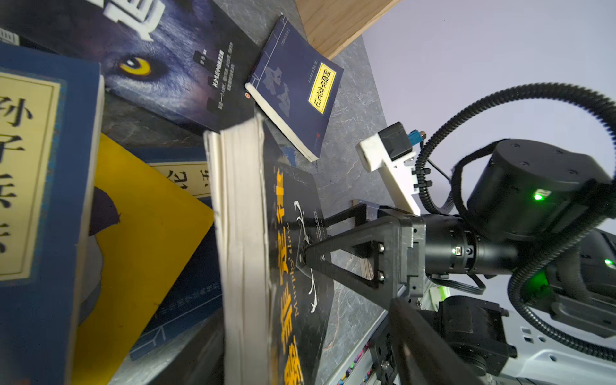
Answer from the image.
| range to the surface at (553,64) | 44.4 cm |
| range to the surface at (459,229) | 20.6 cm |
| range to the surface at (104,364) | 11.7 cm |
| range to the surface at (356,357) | 29.6 cm |
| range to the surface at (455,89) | 53.7 cm |
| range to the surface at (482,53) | 50.2 cm |
